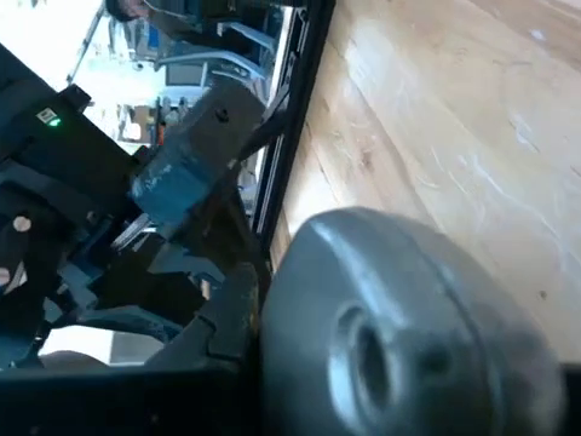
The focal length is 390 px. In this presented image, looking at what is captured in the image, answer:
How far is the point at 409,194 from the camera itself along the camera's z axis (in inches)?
7.69

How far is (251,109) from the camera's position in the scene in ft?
0.534

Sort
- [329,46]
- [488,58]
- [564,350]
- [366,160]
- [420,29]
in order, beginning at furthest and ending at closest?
1. [329,46]
2. [366,160]
3. [420,29]
4. [488,58]
5. [564,350]

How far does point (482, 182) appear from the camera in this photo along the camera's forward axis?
153mm

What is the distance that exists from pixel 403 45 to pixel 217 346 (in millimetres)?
184

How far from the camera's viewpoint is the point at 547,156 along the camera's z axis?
128 mm

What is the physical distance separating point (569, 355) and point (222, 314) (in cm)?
10.8

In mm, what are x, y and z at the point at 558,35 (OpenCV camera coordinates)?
(81, -55, 124)

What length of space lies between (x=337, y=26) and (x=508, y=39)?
0.154 m

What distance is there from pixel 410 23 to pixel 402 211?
9.0 centimetres

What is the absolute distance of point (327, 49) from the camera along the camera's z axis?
286 mm

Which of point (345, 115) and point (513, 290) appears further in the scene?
point (345, 115)

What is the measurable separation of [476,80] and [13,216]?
189 millimetres

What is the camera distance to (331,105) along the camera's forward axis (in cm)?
28.0

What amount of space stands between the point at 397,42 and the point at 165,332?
20.0cm

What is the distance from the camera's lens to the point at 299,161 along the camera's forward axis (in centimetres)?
34.6

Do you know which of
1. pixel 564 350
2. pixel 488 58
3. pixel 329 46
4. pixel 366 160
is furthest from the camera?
pixel 329 46

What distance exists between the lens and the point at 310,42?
0.297 m

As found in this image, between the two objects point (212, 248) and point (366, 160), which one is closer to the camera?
point (212, 248)

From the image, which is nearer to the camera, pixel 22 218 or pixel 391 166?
pixel 22 218

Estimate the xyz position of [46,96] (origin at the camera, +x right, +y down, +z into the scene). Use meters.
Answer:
(-0.110, -0.055, 0.167)

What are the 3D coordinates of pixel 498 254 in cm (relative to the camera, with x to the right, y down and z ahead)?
(7.4, 1.3, 14.6)

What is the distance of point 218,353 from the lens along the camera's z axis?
2.54 inches
